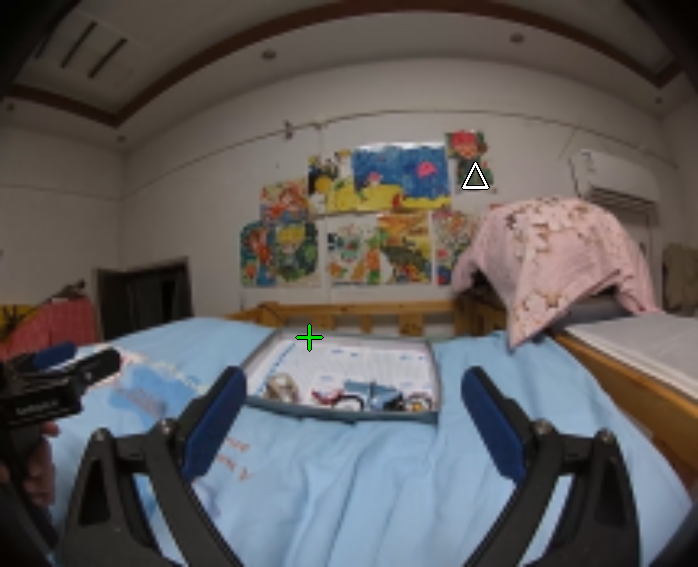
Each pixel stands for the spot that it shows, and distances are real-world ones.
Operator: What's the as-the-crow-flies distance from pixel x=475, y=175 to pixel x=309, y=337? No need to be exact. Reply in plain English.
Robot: Looks like 1.19 m.
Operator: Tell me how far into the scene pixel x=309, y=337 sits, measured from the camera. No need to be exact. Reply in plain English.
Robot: Depth: 0.62 m.
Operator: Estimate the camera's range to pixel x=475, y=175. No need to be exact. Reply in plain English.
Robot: It's about 1.19 m away.
